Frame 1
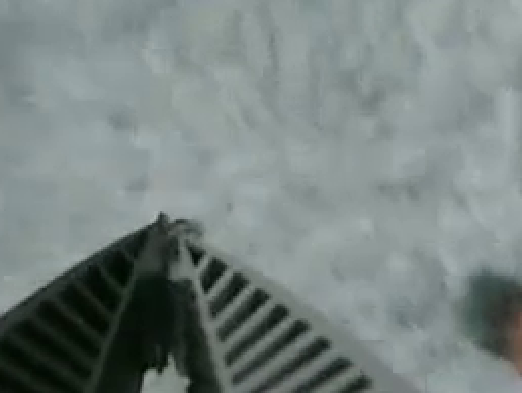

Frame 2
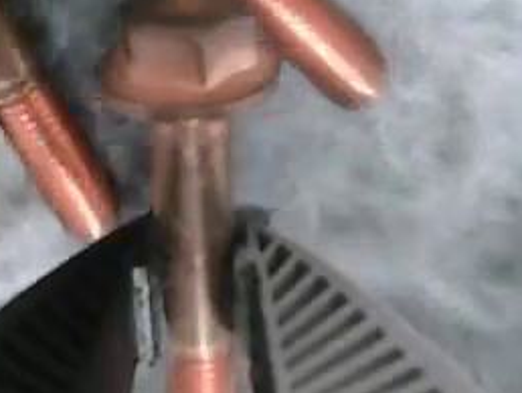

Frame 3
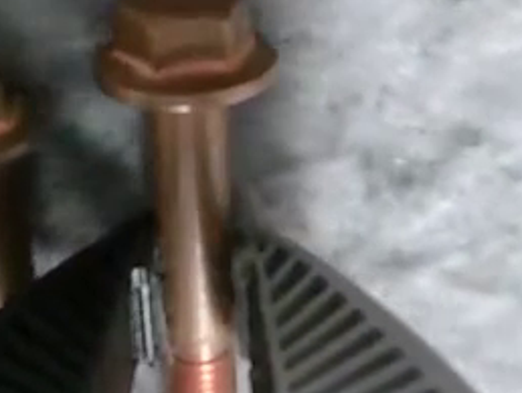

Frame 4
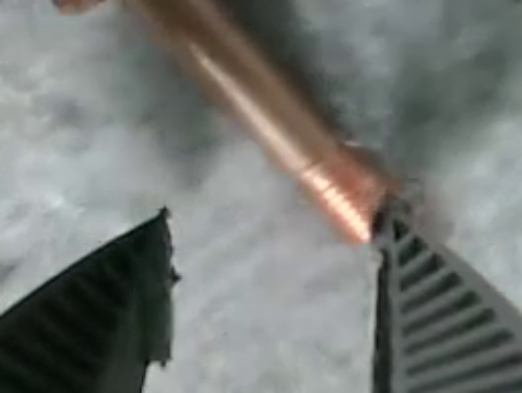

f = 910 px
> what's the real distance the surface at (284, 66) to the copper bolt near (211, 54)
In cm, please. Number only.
1.1
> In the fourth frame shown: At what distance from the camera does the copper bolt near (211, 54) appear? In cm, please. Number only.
11.2
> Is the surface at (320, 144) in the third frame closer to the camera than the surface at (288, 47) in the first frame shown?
Yes
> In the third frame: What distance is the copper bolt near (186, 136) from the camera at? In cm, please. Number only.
10.2
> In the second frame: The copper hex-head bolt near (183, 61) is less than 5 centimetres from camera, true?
No
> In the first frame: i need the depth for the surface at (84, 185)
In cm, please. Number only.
22.0
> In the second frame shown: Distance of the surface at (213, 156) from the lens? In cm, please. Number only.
11.4
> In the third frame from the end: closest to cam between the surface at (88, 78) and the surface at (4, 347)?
surface at (4, 347)
